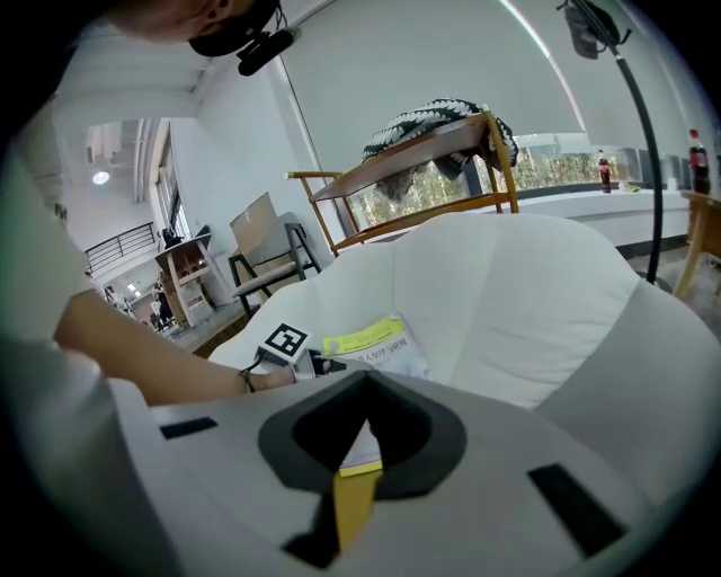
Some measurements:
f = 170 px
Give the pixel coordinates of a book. (x=377, y=345)
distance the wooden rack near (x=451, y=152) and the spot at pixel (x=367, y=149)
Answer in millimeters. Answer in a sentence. That's roughly 363 millimetres.
